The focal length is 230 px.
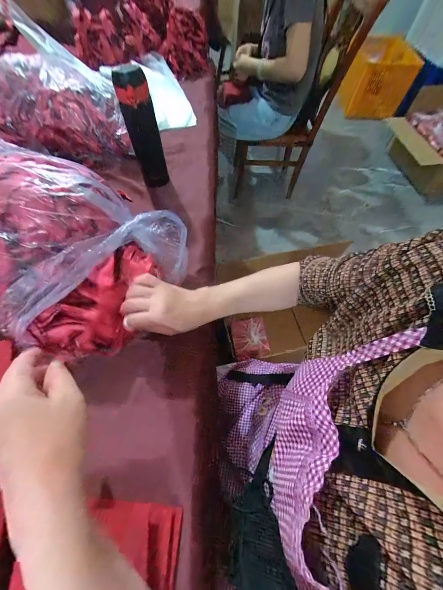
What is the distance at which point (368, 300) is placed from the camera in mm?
252

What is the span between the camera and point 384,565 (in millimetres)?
149

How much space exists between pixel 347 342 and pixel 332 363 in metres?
0.033

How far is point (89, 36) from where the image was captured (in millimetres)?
818

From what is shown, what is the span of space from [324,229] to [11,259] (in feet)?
5.377

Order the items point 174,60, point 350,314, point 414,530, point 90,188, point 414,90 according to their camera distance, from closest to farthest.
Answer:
point 414,530
point 350,314
point 90,188
point 174,60
point 414,90

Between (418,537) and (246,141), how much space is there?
1.527 meters

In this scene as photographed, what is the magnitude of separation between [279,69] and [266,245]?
2.797ft

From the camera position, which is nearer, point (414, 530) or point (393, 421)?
point (414, 530)

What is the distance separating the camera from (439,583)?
0.123 metres

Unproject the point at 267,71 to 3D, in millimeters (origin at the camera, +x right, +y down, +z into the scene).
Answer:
(203, -995, 1012)

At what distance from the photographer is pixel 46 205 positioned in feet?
1.091

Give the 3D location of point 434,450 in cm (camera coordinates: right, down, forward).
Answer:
(13.7, 10.0, 14.6)

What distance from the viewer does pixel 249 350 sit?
2.928 feet

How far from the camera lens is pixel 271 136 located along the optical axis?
133.3cm

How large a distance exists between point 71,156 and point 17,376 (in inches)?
25.10

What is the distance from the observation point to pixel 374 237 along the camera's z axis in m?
1.490

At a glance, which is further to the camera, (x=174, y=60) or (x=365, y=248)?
(x=365, y=248)

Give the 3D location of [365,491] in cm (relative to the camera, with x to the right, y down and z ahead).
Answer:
(11.0, 15.1, 17.5)

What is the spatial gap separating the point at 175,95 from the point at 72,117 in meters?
0.443

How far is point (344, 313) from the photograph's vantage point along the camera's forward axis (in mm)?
281

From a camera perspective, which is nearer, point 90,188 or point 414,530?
point 414,530

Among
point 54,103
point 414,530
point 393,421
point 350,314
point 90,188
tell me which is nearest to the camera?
point 414,530
